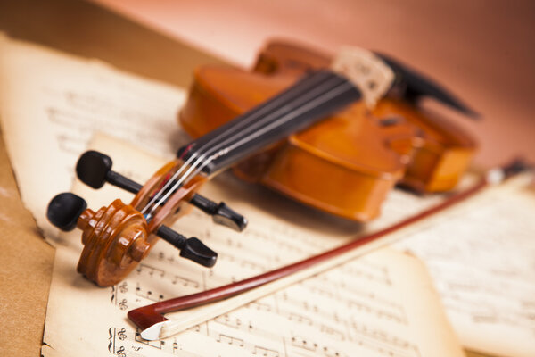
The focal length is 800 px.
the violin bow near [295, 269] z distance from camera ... 0.525 metres
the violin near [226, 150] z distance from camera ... 0.528 metres
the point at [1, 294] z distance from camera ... 0.442 metres
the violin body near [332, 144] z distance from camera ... 0.615 metres
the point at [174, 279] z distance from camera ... 0.500 metres
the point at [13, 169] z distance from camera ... 0.537 metres
